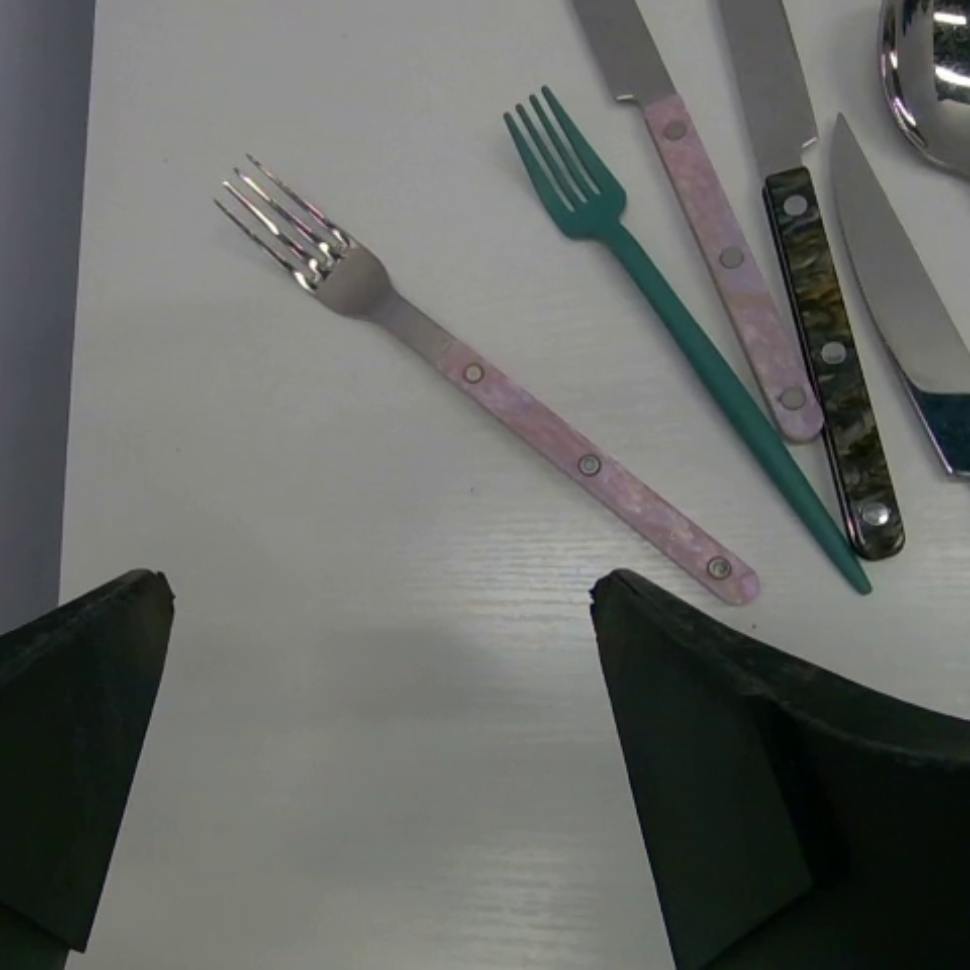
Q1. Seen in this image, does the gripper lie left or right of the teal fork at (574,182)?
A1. Left

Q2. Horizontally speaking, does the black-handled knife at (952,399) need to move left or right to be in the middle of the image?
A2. Left

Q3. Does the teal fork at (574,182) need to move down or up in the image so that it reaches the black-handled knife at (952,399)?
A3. Down

